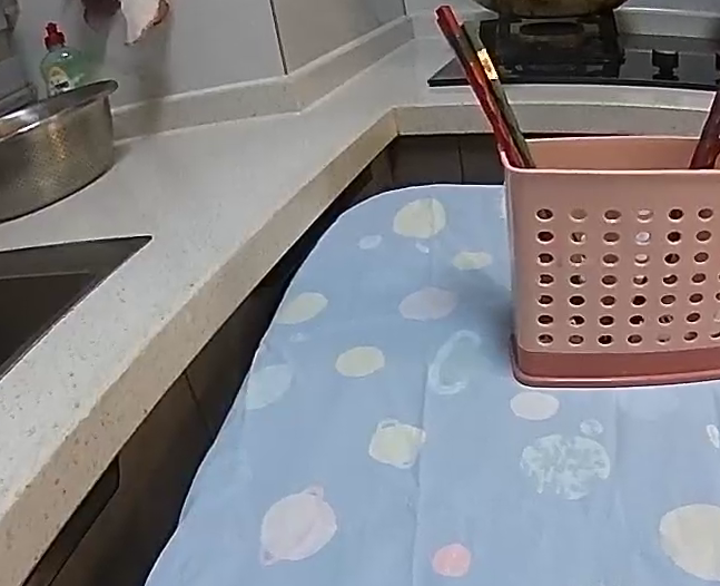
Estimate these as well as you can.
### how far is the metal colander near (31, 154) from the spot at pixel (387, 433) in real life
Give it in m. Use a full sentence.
Between the spot at pixel (387, 433) and the metal colander near (31, 154), the distance is 0.613 m.

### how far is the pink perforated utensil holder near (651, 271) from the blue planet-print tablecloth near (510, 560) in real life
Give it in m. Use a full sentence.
Between the blue planet-print tablecloth near (510, 560) and the pink perforated utensil holder near (651, 271), the distance is 0.185 m.

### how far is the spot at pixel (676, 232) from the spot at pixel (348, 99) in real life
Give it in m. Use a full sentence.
Between the spot at pixel (348, 99) and the spot at pixel (676, 232), the distance is 0.651 m.

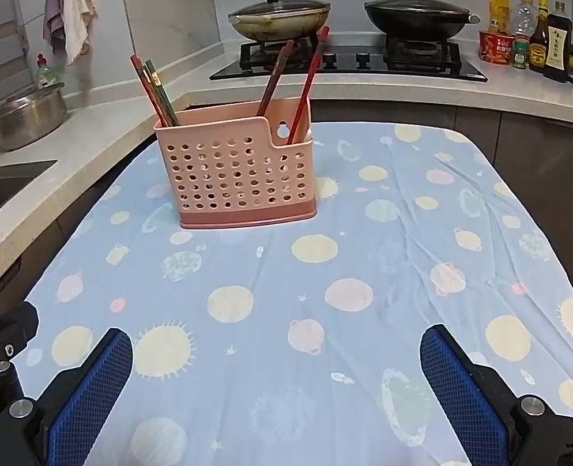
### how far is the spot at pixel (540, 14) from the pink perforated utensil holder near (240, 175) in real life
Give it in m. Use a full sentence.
Between the pink perforated utensil holder near (240, 175) and the spot at pixel (540, 14), the distance is 1.165 m.

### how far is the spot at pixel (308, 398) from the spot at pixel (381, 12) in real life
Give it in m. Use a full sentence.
Between the spot at pixel (381, 12) and the spot at pixel (308, 398), the distance is 0.976 m.

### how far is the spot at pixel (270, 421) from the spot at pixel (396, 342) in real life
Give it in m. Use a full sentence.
Between the spot at pixel (396, 342) and the spot at pixel (270, 421), the distance is 0.132 m.

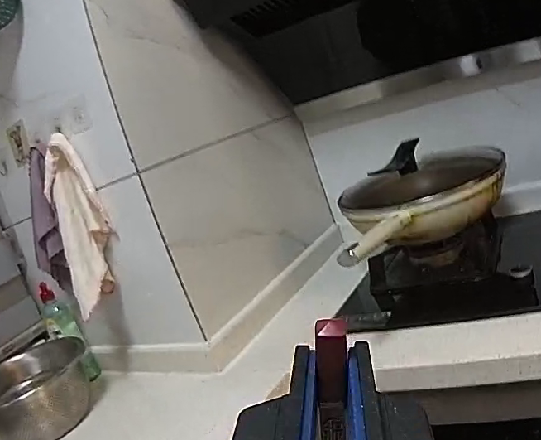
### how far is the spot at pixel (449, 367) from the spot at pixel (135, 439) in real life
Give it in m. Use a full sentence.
Between the spot at pixel (135, 439) and the spot at pixel (449, 367), the distance is 0.471 m.

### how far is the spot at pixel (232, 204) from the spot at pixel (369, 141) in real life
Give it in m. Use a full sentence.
Between the spot at pixel (369, 141) and the spot at pixel (232, 204), the distance is 0.407 m.

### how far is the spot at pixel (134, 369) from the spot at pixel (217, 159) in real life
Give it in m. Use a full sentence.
Between the spot at pixel (217, 159) and the spot at pixel (134, 369), the distance is 0.437 m.

